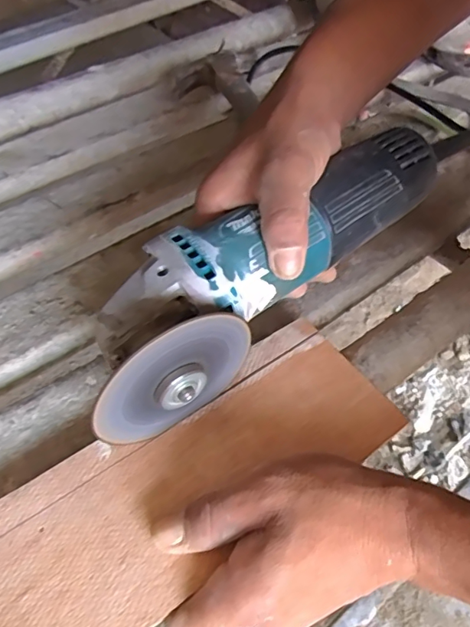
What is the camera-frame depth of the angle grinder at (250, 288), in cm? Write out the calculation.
Edge pixels: (95, 435), (413, 131)
Actual size across the view ≈ 26.6 cm
Size in pixels = sqrt((413 - 95)^2 + (435 - 131)^2) = 440 px
Focal length ≈ 480 px
Depth = focal length * actual size / size in pixels = 480 * 26.6 / 440 = 29.0 cm
